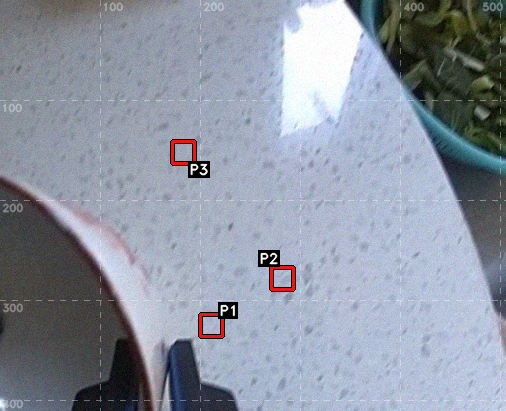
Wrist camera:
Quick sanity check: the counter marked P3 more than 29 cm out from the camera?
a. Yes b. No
b.
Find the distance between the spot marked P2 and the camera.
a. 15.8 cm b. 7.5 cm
a.
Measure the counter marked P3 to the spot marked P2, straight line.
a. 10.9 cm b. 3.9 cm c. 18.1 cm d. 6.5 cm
d.
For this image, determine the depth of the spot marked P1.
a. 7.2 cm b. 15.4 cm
b.
